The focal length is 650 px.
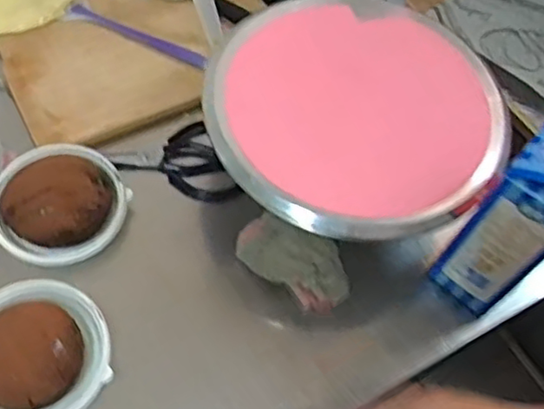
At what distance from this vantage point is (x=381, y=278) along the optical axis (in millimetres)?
690

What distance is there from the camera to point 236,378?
63.3 cm

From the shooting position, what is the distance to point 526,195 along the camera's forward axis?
20.59 inches

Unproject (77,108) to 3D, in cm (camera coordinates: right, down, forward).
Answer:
(-22.5, -11.1, 73.8)

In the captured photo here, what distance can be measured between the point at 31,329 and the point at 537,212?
431mm

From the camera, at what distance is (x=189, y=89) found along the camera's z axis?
751 mm

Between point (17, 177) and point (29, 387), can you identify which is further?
point (17, 177)

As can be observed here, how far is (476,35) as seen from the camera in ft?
2.818

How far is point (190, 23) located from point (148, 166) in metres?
0.199

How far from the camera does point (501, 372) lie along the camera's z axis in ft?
4.575

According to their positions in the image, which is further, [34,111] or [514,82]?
[514,82]

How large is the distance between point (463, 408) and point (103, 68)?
546 millimetres

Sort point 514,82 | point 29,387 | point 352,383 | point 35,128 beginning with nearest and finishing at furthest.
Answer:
point 29,387
point 352,383
point 35,128
point 514,82

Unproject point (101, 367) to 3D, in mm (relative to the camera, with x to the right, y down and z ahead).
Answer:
(-155, 148, 587)

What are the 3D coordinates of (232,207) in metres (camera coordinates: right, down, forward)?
(-0.043, 0.003, 0.699)

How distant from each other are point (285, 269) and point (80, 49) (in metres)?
0.382

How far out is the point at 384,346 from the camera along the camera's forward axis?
2.146 feet

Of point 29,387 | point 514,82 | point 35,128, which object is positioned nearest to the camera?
point 29,387

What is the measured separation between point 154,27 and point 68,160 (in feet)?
0.782

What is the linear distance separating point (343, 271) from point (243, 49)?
0.245 m

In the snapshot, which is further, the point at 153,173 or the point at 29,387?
the point at 153,173

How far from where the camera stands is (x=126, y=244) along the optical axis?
2.265 feet

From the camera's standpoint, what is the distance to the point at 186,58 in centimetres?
77.6
